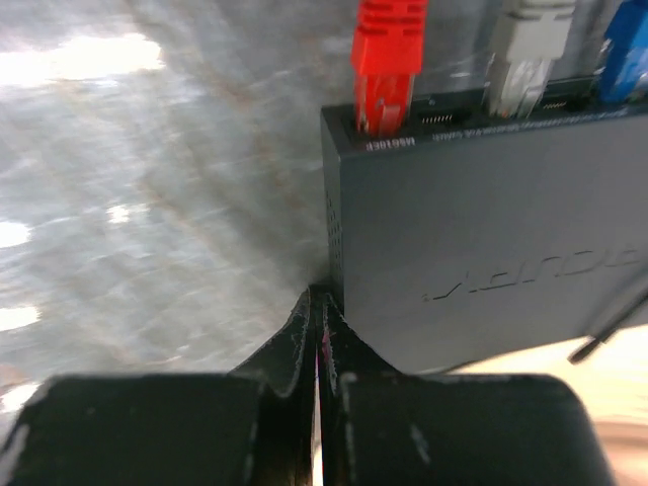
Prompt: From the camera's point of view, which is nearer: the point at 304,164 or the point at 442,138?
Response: point at 442,138

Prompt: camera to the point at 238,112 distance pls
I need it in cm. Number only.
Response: 9.9

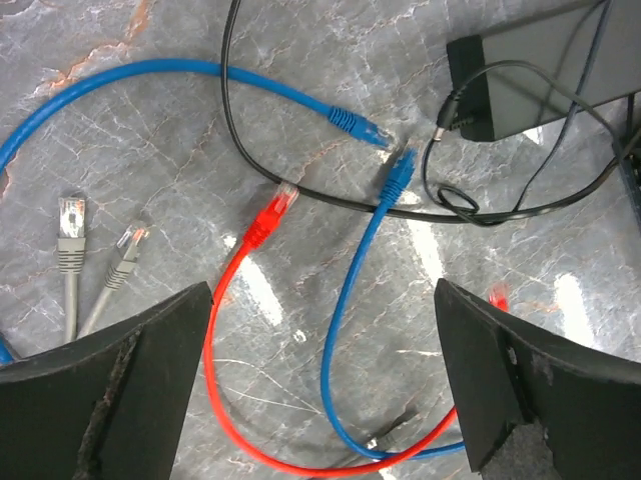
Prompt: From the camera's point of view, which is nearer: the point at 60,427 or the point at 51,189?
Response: point at 60,427

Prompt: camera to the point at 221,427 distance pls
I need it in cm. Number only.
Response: 28.6

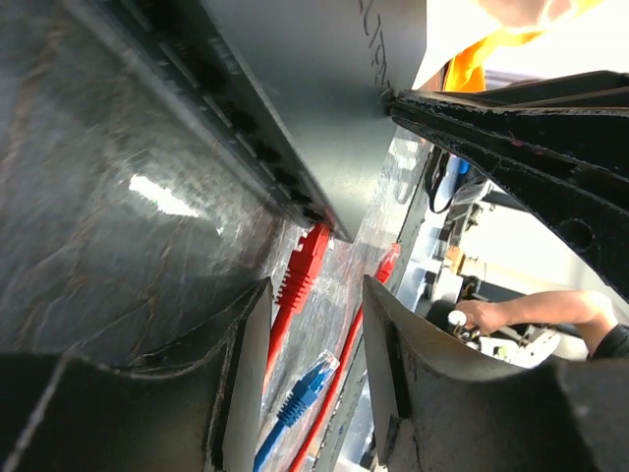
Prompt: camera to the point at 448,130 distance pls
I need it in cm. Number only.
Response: 13.2

